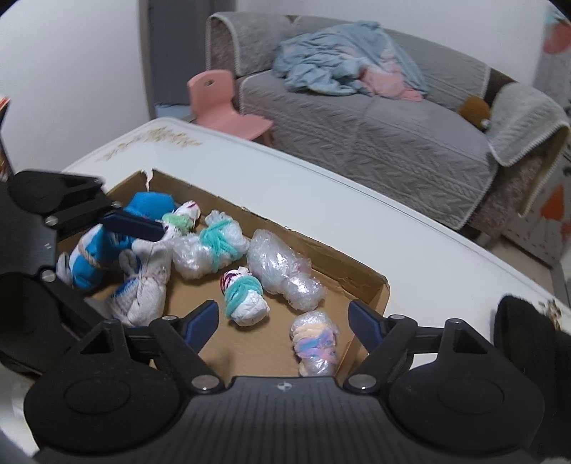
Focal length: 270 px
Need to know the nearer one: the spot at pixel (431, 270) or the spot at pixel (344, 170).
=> the spot at pixel (431, 270)
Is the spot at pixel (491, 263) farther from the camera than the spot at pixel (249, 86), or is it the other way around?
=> the spot at pixel (249, 86)
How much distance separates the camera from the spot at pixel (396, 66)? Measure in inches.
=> 41.3 inches
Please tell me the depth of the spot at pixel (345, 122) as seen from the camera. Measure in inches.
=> 37.5 inches
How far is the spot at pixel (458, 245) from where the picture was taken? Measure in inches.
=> 12.6 inches
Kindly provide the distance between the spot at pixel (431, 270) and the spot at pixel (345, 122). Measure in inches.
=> 33.1 inches
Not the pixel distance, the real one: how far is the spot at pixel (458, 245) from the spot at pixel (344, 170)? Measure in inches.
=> 32.7 inches
